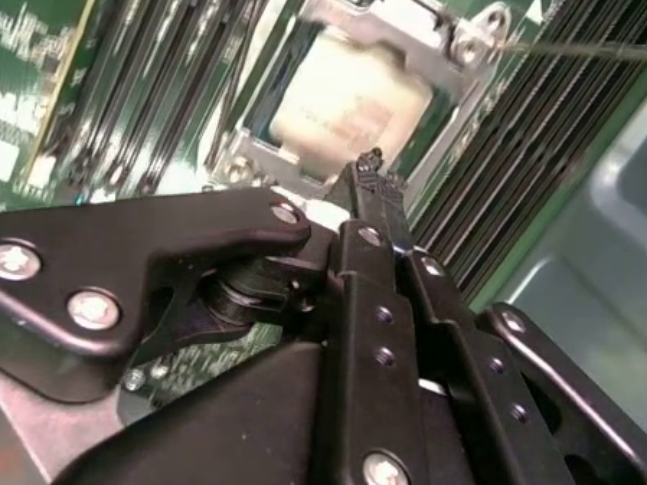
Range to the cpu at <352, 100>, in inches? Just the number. 7.0
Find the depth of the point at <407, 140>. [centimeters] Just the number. 18.7
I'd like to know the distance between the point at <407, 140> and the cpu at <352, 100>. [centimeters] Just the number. 2.3
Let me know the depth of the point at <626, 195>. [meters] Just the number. 0.194
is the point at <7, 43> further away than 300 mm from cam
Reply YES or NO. NO
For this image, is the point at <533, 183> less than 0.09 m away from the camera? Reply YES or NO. NO
